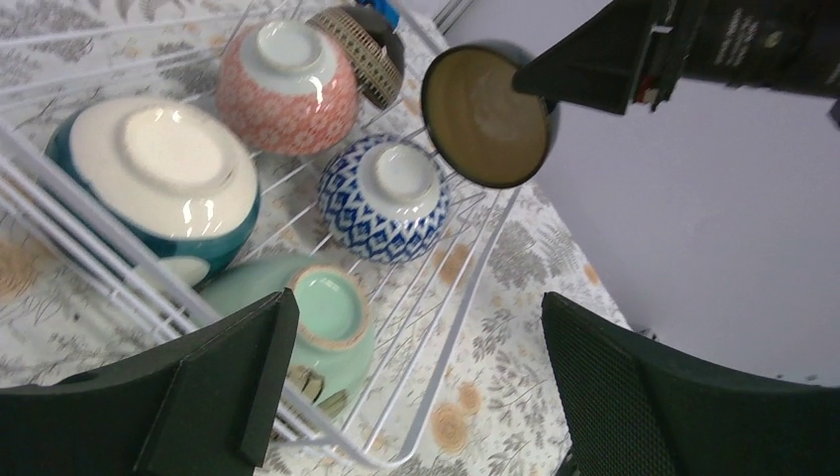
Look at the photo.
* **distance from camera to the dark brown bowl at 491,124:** 36 centimeters
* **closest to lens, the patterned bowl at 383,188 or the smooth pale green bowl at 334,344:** the smooth pale green bowl
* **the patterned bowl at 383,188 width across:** 11 centimeters
